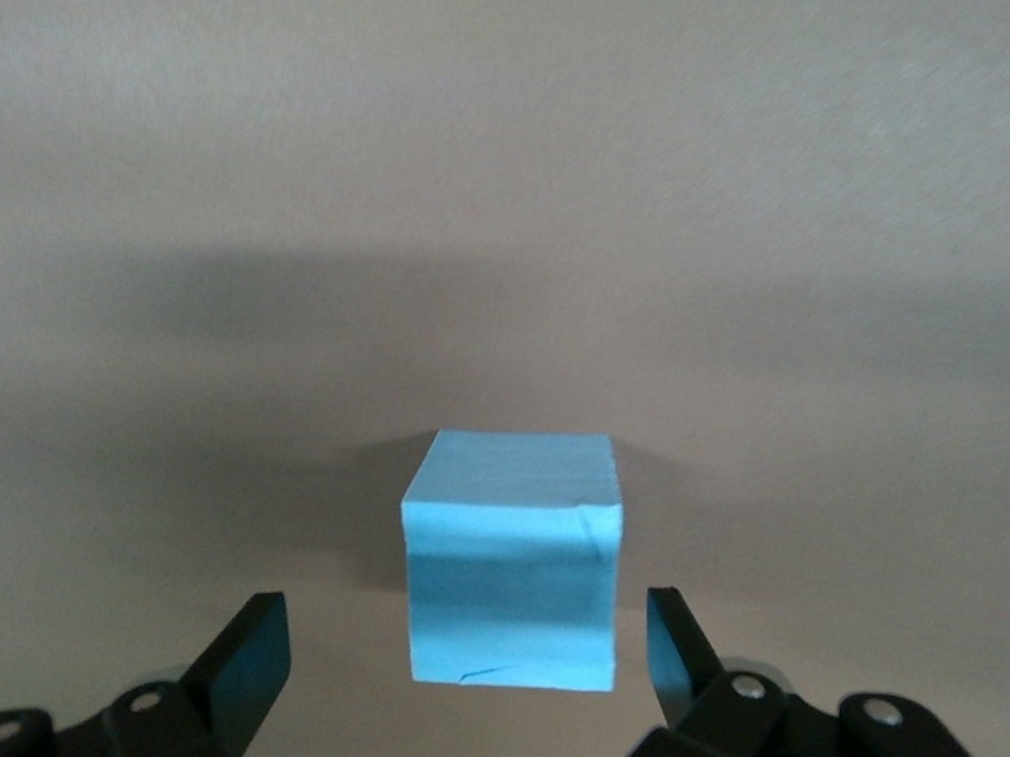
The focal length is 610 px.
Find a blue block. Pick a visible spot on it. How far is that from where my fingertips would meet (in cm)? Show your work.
Where the fingertips would meet: at (468, 603), depth ≈ 16.4 cm
Blue block: at (510, 513), depth ≈ 15.7 cm
Forward = object depth − fingertip depth = 15.7 − 16.4 = -0.7 cm
Right of the fingertips ≈ 1.1 cm
Down from the fingertips ≈ -2.6 cm
Distance = √(forward² + right² + down²) = √((-0.7)² + 1.1² + (-2.6)²) = 2.9 cm
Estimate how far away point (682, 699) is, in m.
0.119
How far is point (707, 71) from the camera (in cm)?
18.7
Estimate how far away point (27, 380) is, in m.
0.230
